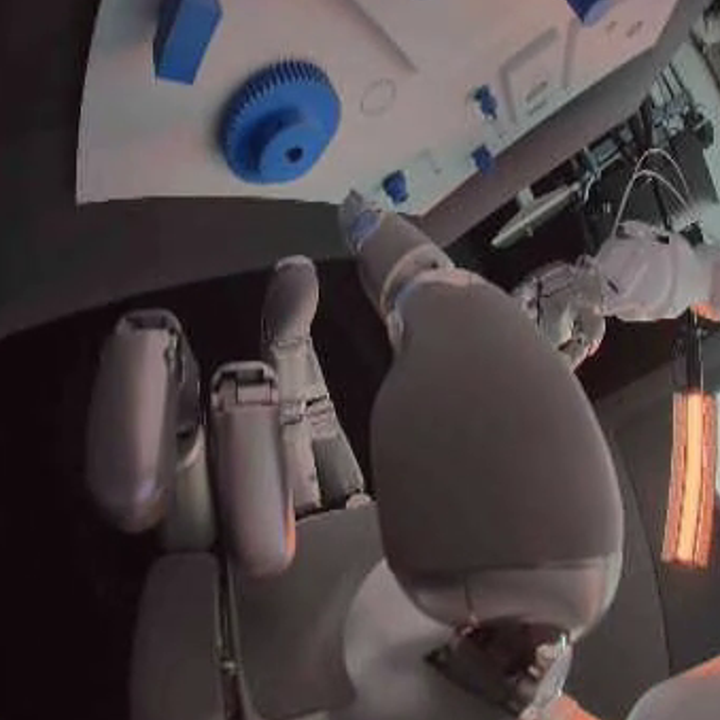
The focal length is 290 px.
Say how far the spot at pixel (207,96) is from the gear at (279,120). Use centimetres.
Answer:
3.3 centimetres
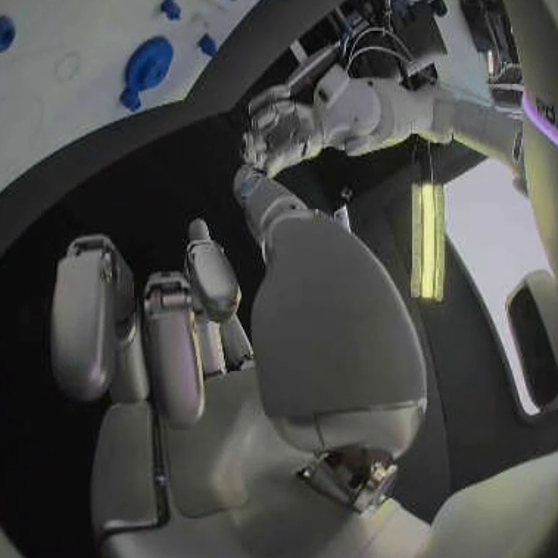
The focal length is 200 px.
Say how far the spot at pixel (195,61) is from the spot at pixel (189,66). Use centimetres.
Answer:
1.2 centimetres
